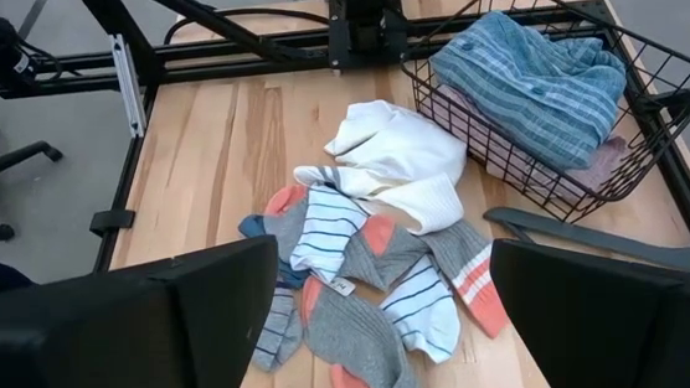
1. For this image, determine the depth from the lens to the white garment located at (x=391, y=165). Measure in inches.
~19.9 in
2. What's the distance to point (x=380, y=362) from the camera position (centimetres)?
~42.6 cm
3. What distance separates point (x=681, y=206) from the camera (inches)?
~19.0 in
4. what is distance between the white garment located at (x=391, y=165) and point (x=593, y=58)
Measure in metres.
~0.278 m
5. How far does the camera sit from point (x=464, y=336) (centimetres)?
~44.4 cm
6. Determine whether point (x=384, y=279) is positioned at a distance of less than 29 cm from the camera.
no
